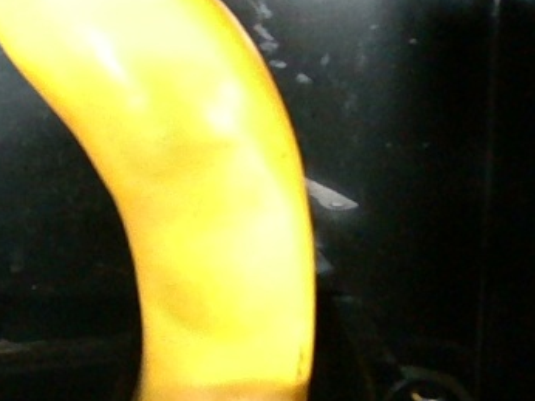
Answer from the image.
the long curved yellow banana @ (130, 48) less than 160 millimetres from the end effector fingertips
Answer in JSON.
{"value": true}

